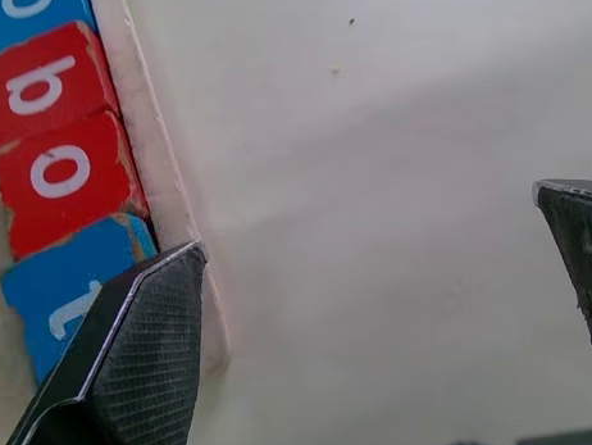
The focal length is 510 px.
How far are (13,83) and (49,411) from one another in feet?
0.336

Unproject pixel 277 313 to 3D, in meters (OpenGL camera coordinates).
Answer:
(-0.004, -0.021, -0.117)

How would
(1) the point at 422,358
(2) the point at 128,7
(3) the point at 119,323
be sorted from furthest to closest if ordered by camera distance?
(2) the point at 128,7
(1) the point at 422,358
(3) the point at 119,323

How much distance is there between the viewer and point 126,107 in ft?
0.439

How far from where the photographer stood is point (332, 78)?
0.145m

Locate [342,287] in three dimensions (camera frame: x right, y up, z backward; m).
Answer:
(0.011, -0.015, -0.119)

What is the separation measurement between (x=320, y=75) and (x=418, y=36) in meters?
0.031

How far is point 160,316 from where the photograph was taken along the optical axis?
0.081m

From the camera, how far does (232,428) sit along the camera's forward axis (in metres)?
0.107

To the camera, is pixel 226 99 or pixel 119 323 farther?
pixel 226 99

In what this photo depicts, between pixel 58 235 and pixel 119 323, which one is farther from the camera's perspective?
pixel 58 235

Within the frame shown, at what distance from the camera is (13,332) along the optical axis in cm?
11.4

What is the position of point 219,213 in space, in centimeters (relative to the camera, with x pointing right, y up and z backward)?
(-1.9, 0.2, -12.7)

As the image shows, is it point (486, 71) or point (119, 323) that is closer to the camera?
point (119, 323)

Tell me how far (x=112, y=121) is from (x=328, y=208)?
58 mm

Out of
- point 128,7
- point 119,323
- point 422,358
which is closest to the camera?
point 119,323

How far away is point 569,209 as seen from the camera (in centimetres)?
8.5

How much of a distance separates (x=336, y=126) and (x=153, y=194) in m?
0.052

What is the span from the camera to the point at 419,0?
0.151 m

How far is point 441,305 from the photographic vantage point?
0.374ft

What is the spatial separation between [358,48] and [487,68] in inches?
1.49

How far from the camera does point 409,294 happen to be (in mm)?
116

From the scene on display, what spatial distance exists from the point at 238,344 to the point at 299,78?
77mm
